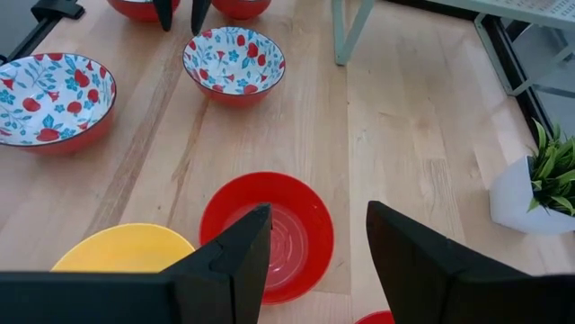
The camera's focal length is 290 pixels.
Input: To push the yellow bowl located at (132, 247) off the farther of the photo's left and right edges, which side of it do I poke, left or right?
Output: left
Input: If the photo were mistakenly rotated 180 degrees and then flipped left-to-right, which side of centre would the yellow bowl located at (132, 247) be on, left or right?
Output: left
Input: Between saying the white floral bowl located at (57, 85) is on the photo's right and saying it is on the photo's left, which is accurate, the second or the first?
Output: the second
